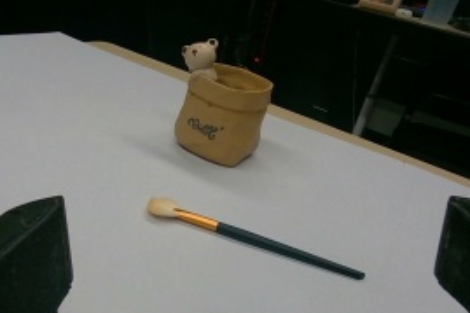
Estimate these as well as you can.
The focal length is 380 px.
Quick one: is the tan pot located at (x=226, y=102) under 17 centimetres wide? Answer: Yes
